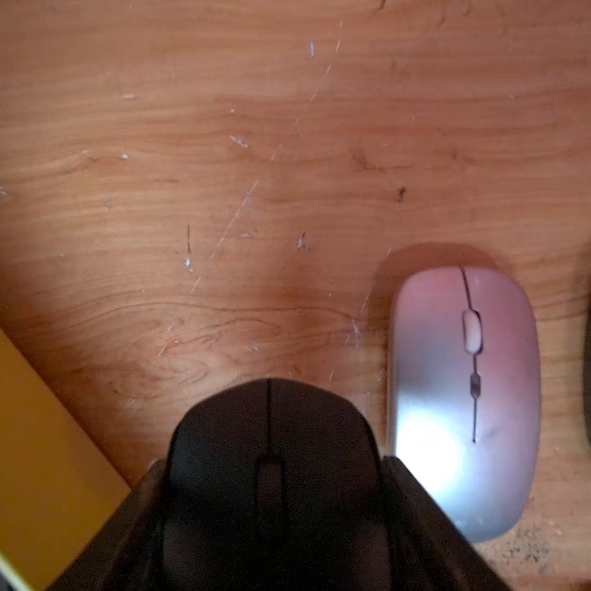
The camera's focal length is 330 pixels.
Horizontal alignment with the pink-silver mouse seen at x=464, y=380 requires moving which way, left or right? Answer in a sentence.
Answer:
Relative to the gripper, the pink-silver mouse seen at x=464, y=380 is on the right.
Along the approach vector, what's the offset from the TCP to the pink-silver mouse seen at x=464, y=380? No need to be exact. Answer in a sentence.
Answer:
In the gripper's forward direction, the gap from the tips to the pink-silver mouse seen at x=464, y=380 measures 4 centimetres.
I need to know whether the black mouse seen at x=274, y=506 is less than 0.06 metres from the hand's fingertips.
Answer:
Yep
